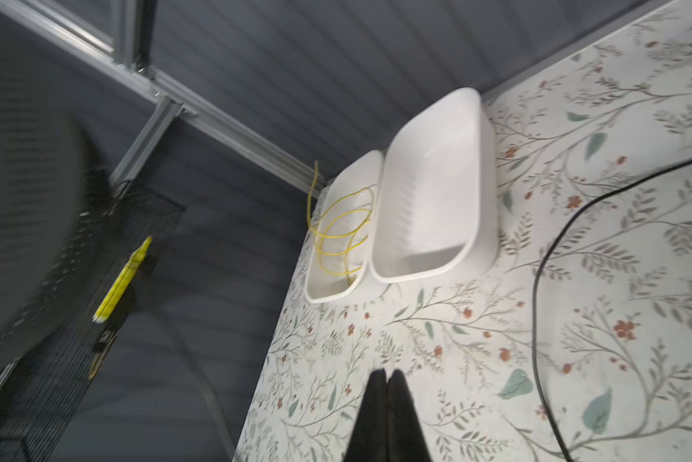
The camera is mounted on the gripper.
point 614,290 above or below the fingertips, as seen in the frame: above
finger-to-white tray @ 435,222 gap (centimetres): 32
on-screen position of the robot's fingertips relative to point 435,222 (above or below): below
